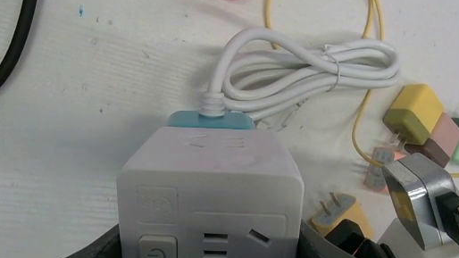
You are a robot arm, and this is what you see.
What's the distance between the white power block near (x=211, y=198) and the yellow plug near (x=417, y=109)? A rough figure will do. Roughly 0.28 meters
What's the minimum gripper opening that fits around the yellow plug near (x=417, y=109)? A rough figure will do. Roughly 0.04 meters
Work out how far the white power block near (x=211, y=198) is from the camera's viewpoint. A rough figure will do. Roughly 0.11 meters
